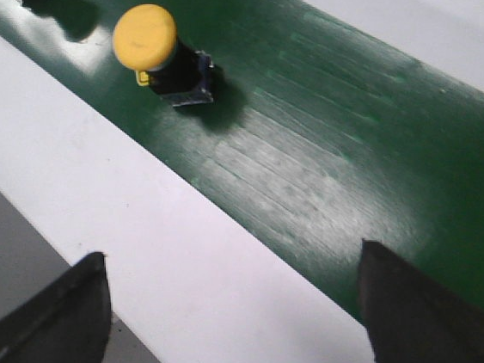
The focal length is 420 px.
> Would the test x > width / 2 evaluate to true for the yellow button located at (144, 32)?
No.
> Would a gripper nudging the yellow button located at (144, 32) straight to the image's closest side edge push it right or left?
Left.
